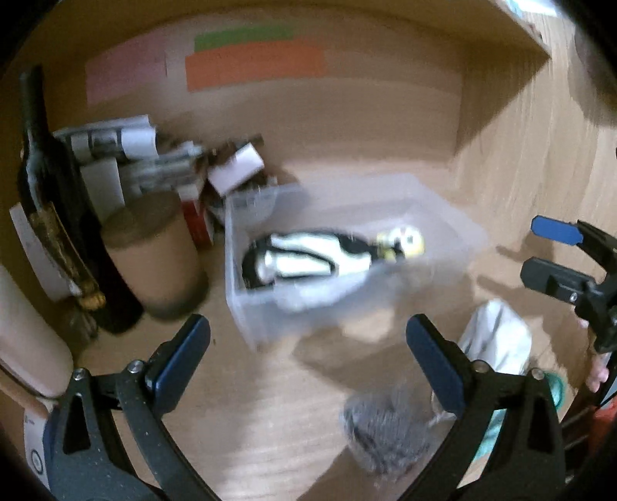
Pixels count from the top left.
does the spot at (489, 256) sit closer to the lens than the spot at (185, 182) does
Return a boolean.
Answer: false
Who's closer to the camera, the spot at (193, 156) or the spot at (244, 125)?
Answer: spot at (193, 156)
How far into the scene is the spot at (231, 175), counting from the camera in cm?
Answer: 27.8
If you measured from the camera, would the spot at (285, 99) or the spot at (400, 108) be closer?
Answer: spot at (285, 99)
